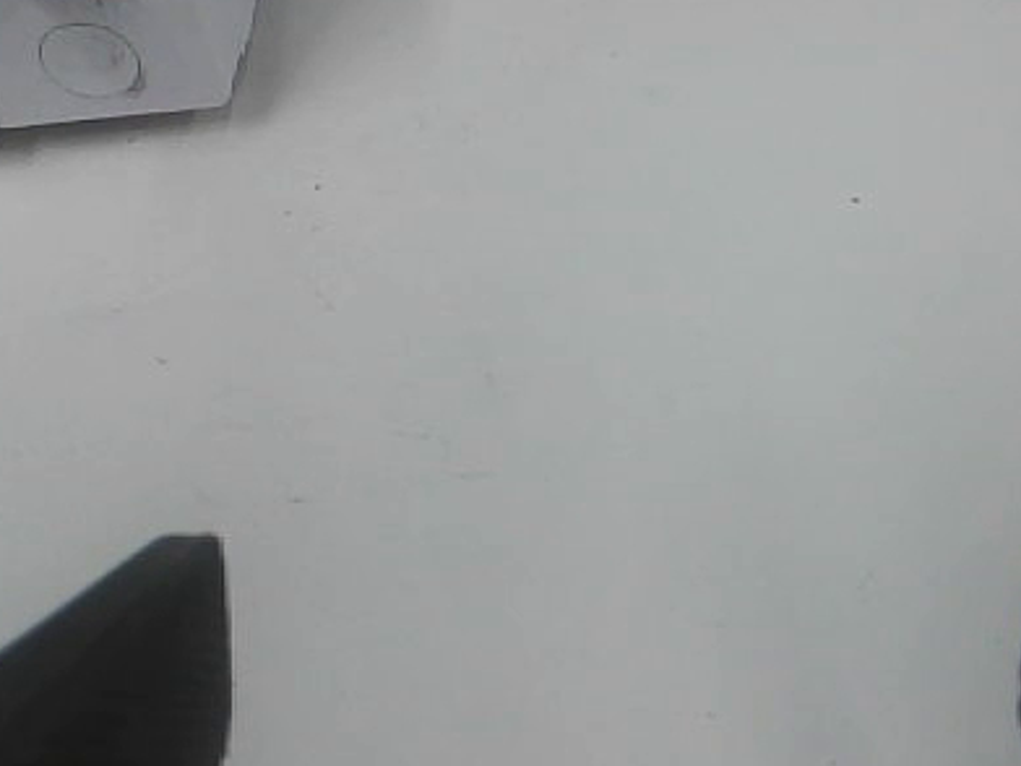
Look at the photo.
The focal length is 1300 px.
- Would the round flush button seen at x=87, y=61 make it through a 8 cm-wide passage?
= Yes
